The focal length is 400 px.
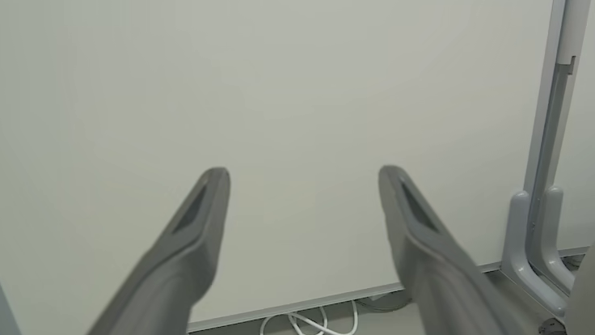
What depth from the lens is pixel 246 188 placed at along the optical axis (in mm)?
661

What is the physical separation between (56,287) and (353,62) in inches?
23.81

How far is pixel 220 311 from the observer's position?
0.744 metres

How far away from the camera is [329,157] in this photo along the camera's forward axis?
668 mm

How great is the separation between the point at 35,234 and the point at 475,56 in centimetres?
76.5

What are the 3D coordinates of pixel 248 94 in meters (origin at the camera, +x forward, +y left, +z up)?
(0.603, 0.073, 0.112)

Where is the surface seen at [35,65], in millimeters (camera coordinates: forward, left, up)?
(536, 353, 137)

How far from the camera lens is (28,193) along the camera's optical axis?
60.0cm

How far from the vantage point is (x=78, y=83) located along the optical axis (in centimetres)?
55.4

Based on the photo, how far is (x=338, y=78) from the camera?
62.0 centimetres

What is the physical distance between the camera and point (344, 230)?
0.730 m

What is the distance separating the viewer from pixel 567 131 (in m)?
0.746

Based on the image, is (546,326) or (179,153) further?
(546,326)

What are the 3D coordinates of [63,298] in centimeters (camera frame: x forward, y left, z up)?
(67.5, 38.7, -21.8)

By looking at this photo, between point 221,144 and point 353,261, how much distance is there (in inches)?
13.40

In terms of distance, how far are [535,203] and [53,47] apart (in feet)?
2.958

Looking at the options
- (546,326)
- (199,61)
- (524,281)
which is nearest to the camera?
(199,61)

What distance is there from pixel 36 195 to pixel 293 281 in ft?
1.460

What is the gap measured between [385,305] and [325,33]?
1.899ft

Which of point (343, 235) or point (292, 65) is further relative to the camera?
point (343, 235)

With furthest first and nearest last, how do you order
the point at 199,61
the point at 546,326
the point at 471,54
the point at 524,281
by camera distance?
1. the point at 524,281
2. the point at 546,326
3. the point at 471,54
4. the point at 199,61

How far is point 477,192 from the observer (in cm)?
75.7

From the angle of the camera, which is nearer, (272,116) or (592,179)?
(272,116)
